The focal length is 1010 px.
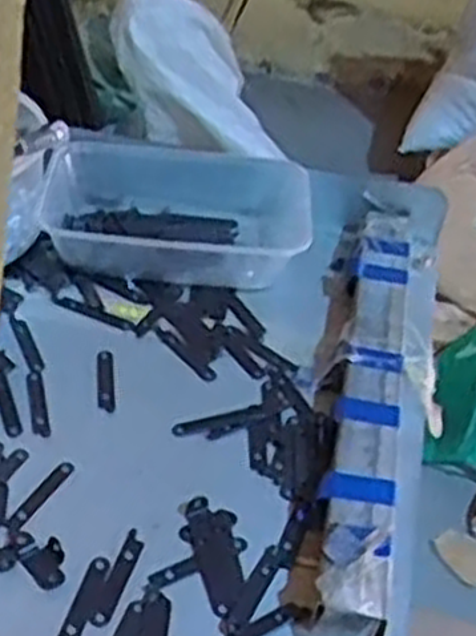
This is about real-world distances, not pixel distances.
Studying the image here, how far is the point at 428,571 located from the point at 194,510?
1179 mm

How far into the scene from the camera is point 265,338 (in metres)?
0.584

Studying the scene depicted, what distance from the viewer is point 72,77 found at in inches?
71.14

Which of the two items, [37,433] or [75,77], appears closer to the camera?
[37,433]

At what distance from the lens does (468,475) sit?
1.722m

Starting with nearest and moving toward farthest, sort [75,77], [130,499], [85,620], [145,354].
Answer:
[85,620]
[130,499]
[145,354]
[75,77]

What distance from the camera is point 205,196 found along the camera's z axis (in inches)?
27.46

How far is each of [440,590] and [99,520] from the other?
121.7cm

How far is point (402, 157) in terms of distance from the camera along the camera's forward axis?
8.331 feet

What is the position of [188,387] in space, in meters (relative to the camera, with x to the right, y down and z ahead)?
(-0.027, 0.037, 0.543)

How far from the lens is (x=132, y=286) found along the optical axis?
0.615m

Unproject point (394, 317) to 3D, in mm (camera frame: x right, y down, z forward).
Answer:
(88, 1, 590)

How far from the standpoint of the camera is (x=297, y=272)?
25.45 inches

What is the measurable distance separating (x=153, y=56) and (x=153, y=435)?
154.8cm

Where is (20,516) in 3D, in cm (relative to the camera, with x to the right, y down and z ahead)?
(-9.9, 9.0, 44.7)

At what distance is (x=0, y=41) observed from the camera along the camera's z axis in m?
0.139

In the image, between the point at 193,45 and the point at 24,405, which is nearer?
the point at 24,405

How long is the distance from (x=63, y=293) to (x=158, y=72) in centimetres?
143.3

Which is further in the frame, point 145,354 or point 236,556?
point 145,354

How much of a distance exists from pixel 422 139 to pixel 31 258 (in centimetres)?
196.1

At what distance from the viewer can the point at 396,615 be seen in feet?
1.383

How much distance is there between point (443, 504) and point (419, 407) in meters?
1.213

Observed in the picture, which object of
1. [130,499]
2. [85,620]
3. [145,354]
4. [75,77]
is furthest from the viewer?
[75,77]
